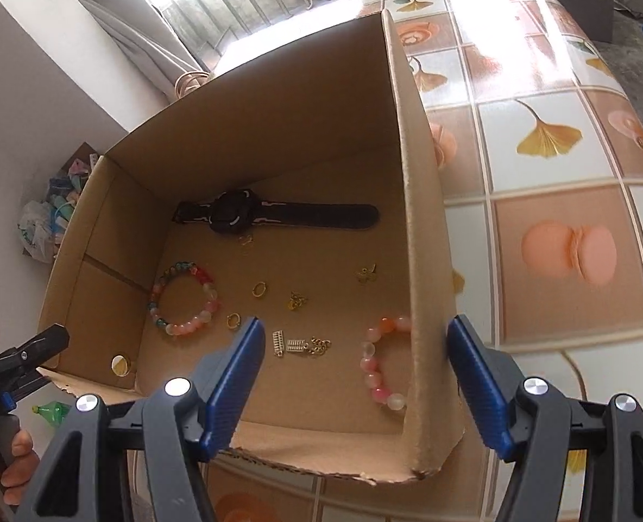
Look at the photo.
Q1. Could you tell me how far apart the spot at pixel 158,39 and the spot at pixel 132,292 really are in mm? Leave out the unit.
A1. 1029

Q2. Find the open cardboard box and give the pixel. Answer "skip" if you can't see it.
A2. 267,122

